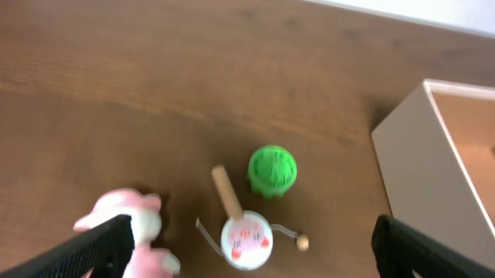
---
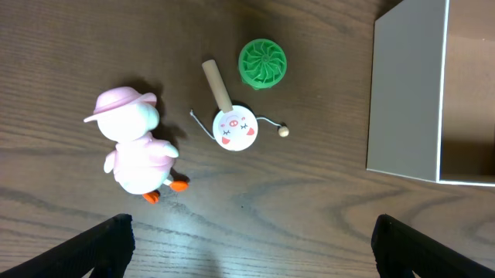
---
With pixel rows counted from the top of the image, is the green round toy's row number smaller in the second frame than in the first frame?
Yes.

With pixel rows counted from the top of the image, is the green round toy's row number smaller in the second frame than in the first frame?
Yes.

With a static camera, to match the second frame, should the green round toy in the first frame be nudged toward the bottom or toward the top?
Toward the top.

